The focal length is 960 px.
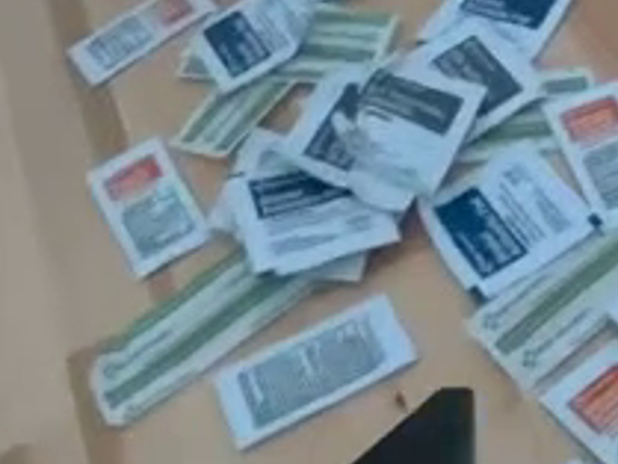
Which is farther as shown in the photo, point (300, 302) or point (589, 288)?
point (300, 302)

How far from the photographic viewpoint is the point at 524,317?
0.303 metres

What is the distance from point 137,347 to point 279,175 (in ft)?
0.256

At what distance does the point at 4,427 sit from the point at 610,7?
27.1 cm

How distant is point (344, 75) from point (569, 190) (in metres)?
0.100

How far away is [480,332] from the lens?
1.005 ft

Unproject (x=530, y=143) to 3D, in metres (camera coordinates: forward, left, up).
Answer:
(0.343, -0.081, 0.032)

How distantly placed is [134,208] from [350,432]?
5.31 inches

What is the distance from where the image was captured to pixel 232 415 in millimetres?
321

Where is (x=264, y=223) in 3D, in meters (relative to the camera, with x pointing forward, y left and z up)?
(0.344, 0.014, 0.003)

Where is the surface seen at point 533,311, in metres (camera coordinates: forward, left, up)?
(0.304, -0.073, -0.026)

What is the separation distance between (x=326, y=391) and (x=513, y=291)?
0.069 metres

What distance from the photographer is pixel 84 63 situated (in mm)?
447

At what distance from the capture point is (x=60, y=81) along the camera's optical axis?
0.446 metres

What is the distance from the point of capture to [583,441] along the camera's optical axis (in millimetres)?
273

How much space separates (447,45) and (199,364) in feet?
0.507

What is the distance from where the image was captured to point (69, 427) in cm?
33.9

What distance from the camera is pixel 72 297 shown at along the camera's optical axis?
37.2 cm

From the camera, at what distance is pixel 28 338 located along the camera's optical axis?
0.367 metres
